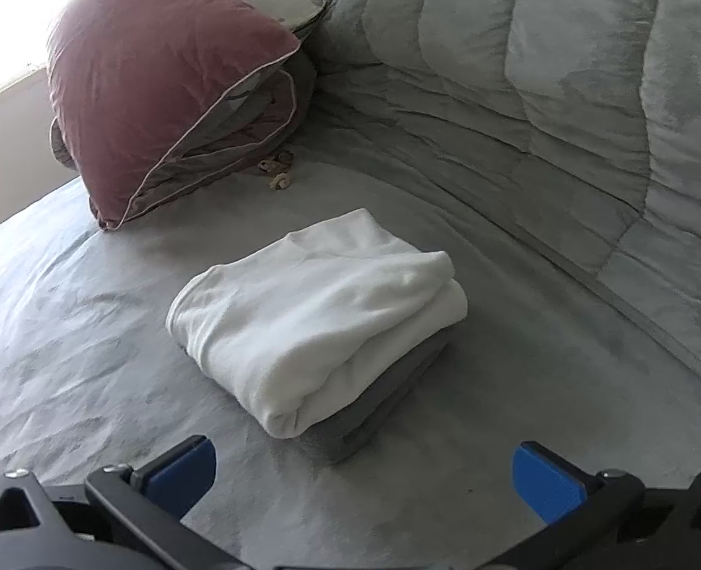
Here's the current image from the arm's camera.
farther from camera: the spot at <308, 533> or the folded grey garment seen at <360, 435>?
My answer is the folded grey garment seen at <360, 435>.
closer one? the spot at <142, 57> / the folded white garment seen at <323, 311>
The folded white garment seen at <323, 311> is in front.
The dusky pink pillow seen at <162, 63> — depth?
It's roughly 51 cm from the lens.
